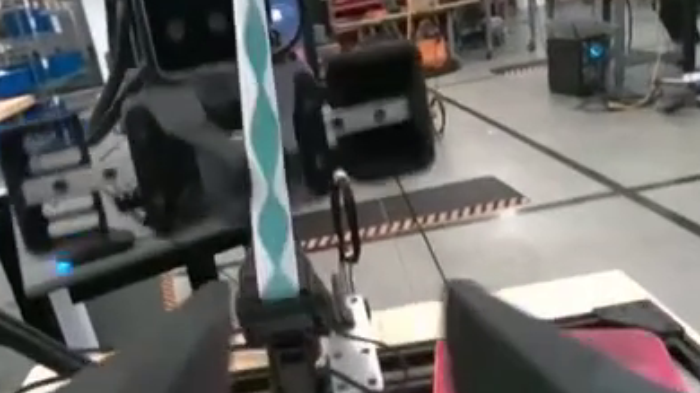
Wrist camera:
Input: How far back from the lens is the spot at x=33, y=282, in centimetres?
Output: about 80.9 cm
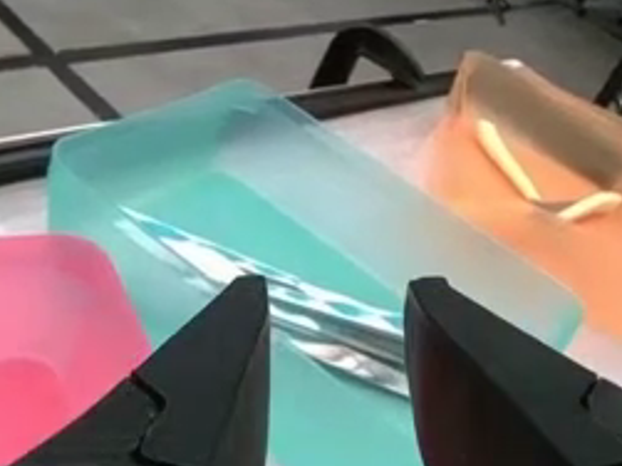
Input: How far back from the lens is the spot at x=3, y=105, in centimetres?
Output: about 198.6 cm
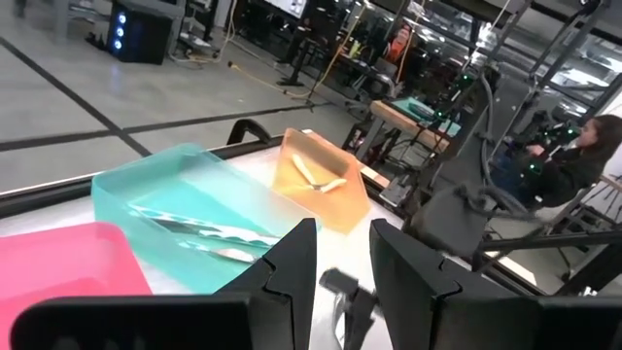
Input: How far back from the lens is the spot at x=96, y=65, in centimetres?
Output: about 268.8 cm
